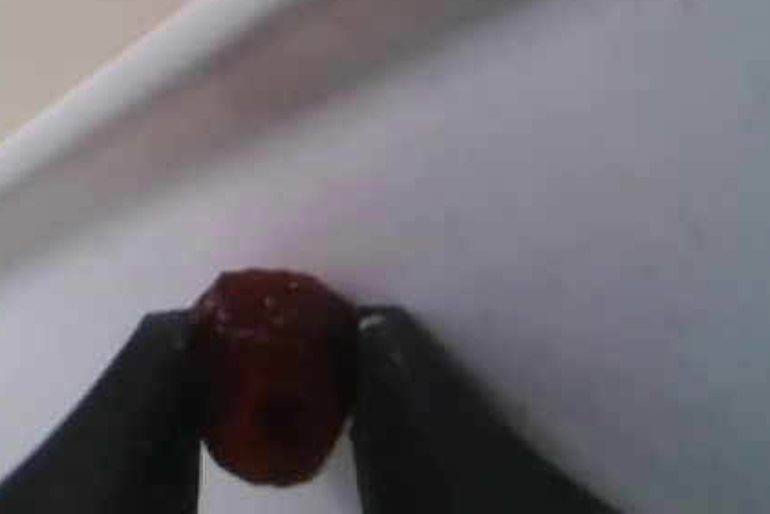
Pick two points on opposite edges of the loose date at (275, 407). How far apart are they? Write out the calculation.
Physical size ≈ 2.7 cm
Edges: (275, 269), (275, 487)
Size in the image = 487 - 269 = 218 px
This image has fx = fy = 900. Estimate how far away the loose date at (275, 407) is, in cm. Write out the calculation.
Depth = focal length * physical size / size in the image = 900 * 2.7 / 218 = 11.1 cm
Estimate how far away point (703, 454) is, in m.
0.102
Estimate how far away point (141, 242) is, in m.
0.143
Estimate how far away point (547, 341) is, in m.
0.108
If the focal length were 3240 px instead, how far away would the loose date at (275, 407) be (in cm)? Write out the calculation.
Depth = focal length * physical size / size in the image = 3240 * 2.7 / 218 = 40.1 cm
